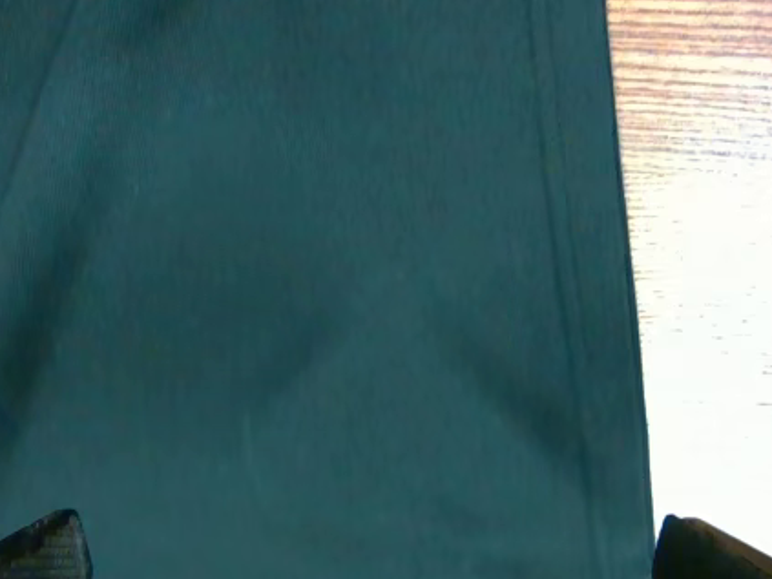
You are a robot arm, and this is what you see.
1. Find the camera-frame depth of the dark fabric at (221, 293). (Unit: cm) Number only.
18.9
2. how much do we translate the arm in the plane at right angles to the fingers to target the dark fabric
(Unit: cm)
5.3 left, 0.2 up
